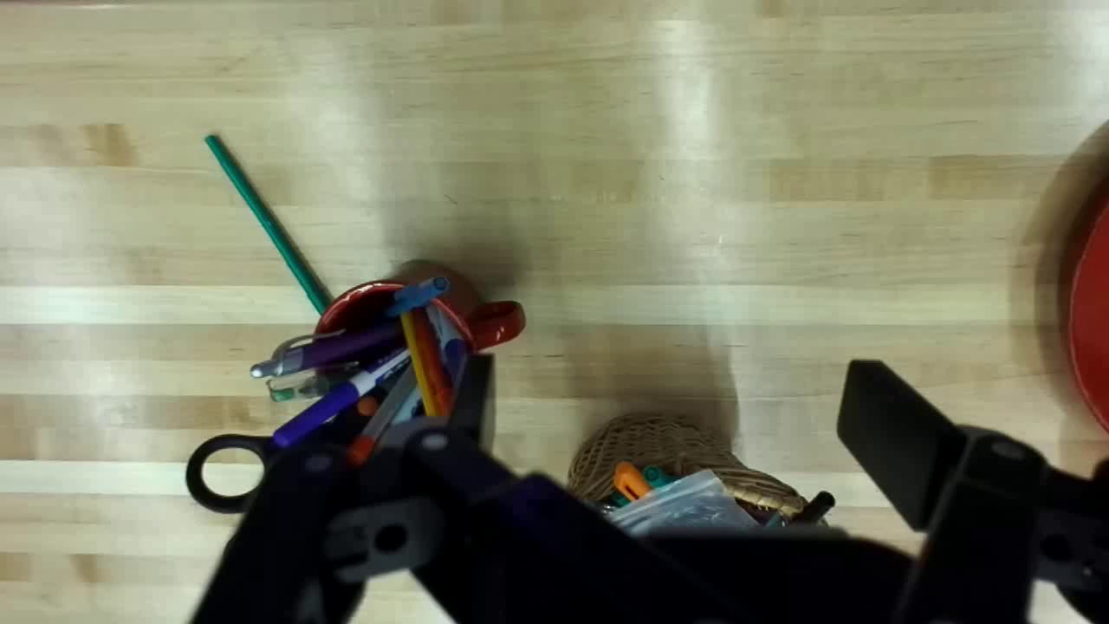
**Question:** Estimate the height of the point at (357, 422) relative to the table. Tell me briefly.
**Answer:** The point at (357, 422) is 9.7 cm above the table.

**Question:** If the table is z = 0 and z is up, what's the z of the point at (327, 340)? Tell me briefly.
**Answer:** Measured up from the table, the point at (327, 340) is at 8.5 cm.

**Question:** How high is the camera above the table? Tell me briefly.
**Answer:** The camera is 40.2 cm above the table.

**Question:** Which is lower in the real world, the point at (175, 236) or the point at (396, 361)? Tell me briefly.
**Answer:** Of the point at (175, 236) and the point at (396, 361), the point at (175, 236) is lower.

